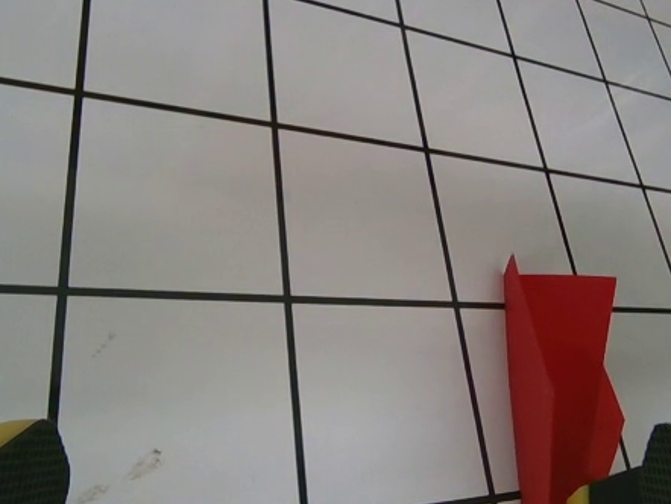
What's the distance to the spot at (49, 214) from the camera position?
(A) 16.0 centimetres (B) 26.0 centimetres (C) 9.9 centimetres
(B) 26.0 centimetres
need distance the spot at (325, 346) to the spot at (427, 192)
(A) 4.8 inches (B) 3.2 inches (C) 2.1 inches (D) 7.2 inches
(A) 4.8 inches
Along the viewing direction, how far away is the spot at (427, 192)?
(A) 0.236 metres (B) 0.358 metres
(B) 0.358 metres
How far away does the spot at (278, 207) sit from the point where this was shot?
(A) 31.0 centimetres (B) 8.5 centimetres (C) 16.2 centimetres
(A) 31.0 centimetres
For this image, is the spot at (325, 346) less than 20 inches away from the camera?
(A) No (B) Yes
(B) Yes
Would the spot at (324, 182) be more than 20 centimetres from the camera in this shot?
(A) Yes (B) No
(A) Yes
